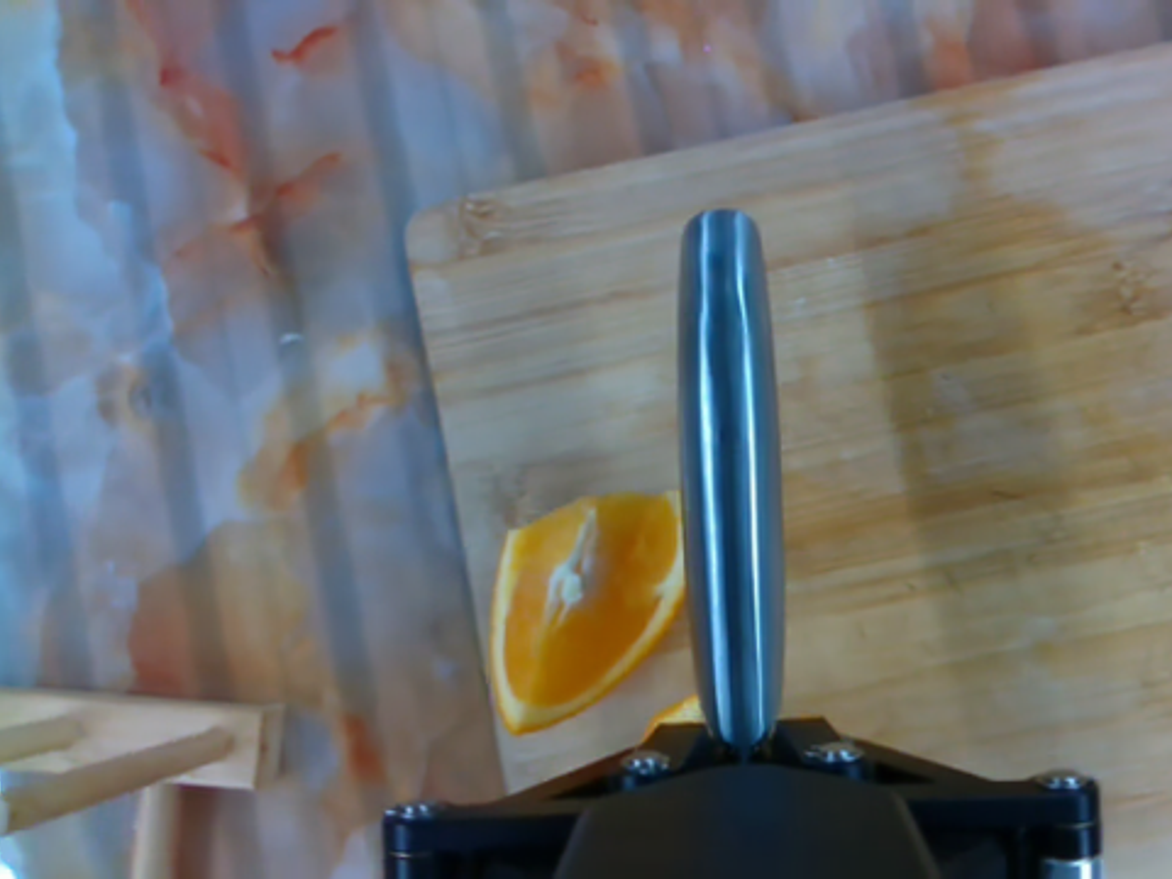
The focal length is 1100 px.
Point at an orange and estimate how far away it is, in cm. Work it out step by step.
Position in the image: (587, 594)
Endpoints: (578, 502), (592, 704)
Size in pixels = √((592 − 578)² + (704 − 502)²) = 202 px
Real size ≈ 5.3 cm
Depth = focal length × real size / size in pixels = 1100 × 5.3 / 202 = 28.9 cm
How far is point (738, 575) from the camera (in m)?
0.153
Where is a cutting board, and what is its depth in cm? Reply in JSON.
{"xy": [1158, 460], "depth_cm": 30.6}
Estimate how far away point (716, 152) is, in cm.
32.0
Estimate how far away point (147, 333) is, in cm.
33.2
